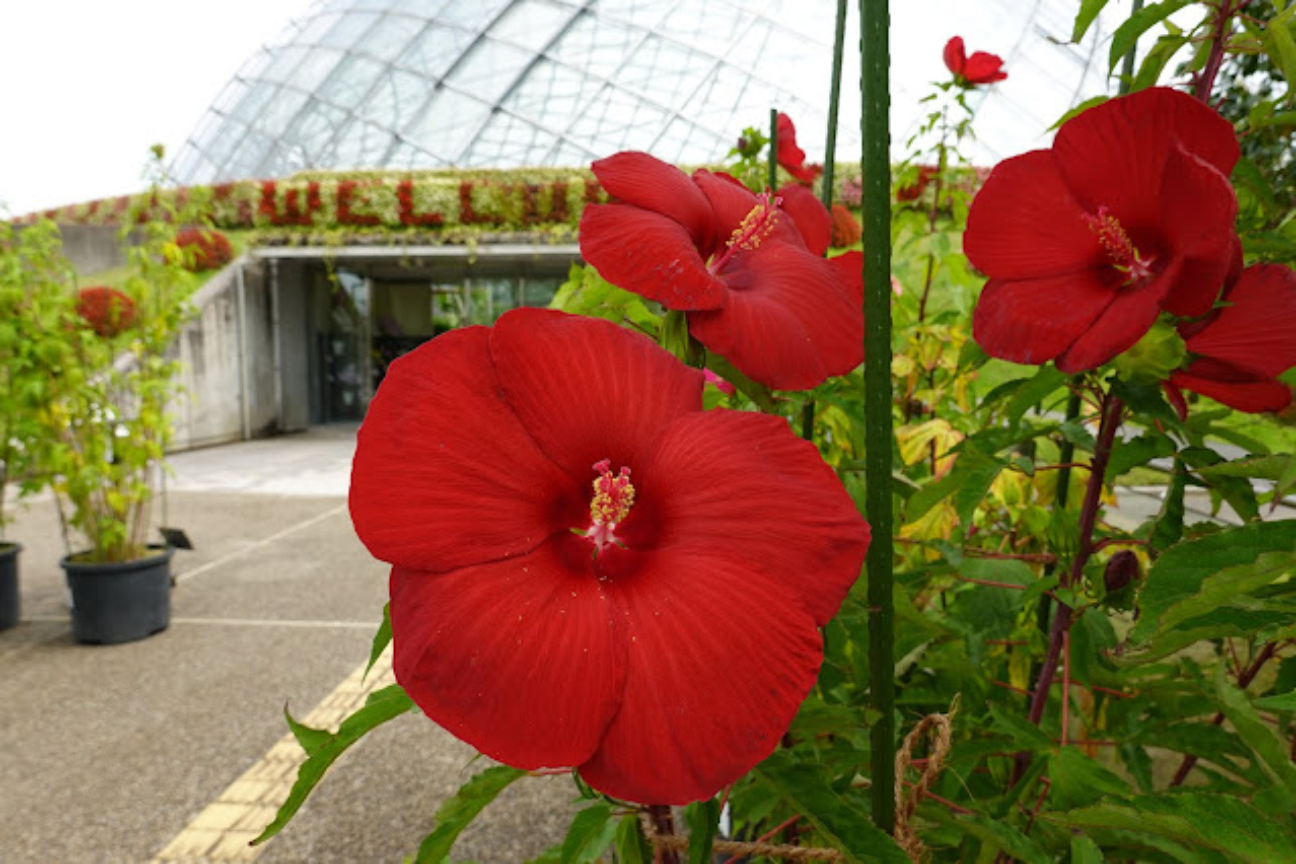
the green plant stem at [1082, 548] depth (meters) = 0.629
the red flower petal at [702, 676] depth (meters) = 0.346
the potted plant at [118, 428] depth (meters) = 2.837
dist the potted plant at [118, 428] to the red flower petal at [702, 676] (meters) = 2.934
the potted plant at [118, 428] long side (meters) = 1.441
